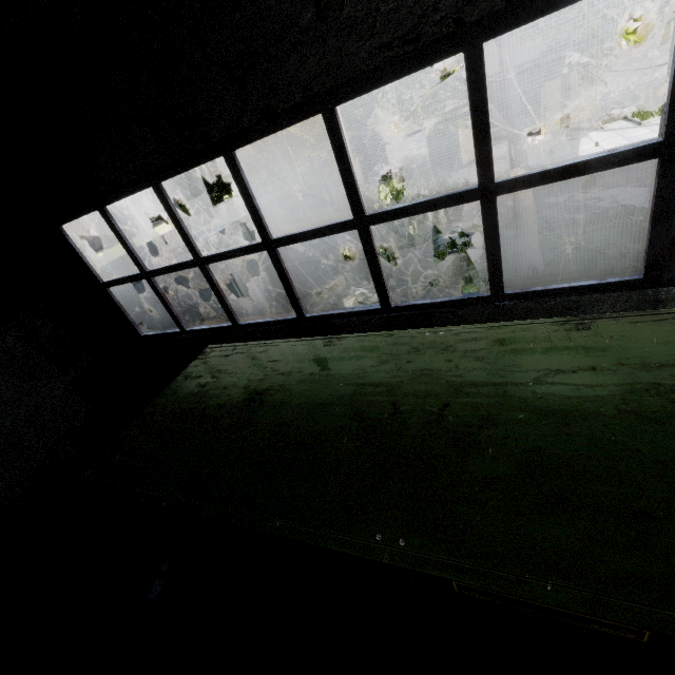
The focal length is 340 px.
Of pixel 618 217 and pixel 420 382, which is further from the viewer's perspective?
pixel 618 217

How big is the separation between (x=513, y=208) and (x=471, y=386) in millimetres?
7911

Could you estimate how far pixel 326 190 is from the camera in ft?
50.3

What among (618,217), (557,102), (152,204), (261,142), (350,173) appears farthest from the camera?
(557,102)

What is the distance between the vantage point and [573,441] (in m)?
1.85

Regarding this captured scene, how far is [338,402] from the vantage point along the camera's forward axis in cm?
275

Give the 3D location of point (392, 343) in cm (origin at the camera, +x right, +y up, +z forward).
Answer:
(52, -5, 317)

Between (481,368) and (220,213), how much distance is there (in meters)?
15.6

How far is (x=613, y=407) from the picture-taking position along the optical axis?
194cm

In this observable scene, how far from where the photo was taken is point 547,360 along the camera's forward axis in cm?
238

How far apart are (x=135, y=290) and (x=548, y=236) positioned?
1327 cm

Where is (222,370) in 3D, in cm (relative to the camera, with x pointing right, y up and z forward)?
(-131, -38, 383)

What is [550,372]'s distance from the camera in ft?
7.50

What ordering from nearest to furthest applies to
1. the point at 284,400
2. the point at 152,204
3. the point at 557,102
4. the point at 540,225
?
1. the point at 284,400
2. the point at 540,225
3. the point at 152,204
4. the point at 557,102

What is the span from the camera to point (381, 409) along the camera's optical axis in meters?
2.52

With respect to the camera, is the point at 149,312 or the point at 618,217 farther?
the point at 149,312

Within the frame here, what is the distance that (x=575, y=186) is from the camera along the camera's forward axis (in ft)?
43.1

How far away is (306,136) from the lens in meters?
11.8

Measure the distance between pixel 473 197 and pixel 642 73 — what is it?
23848 millimetres

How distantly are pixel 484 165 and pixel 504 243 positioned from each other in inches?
351

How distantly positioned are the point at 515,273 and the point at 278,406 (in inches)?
344

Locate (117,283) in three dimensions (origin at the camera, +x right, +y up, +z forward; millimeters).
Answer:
(-3907, 965, 5996)

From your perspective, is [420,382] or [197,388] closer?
[420,382]
